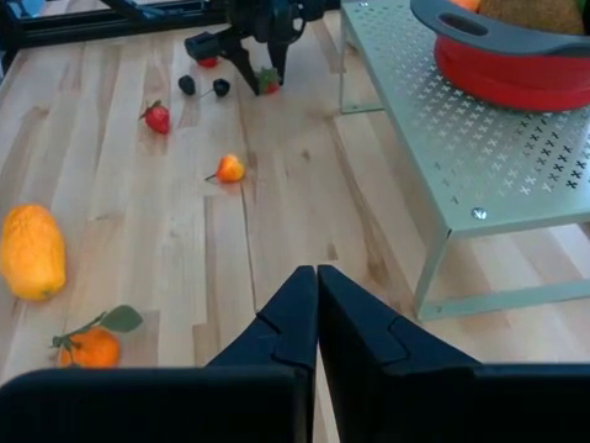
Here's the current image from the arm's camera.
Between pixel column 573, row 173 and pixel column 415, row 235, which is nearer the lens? Looks like pixel column 573, row 173.
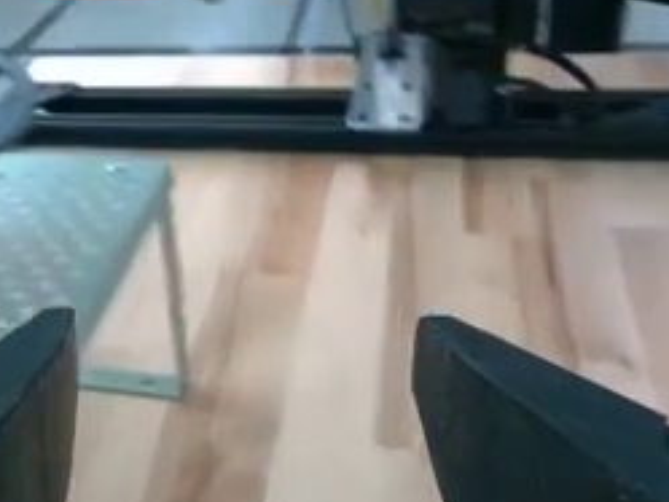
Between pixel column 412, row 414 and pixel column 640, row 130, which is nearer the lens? Looks like pixel column 412, row 414.
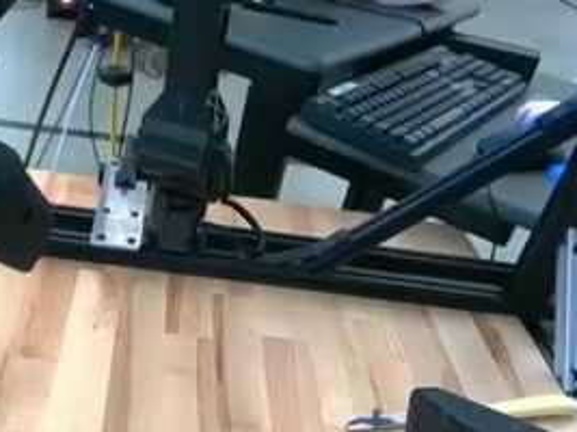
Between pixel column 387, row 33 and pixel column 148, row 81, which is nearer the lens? Looks like pixel column 387, row 33.
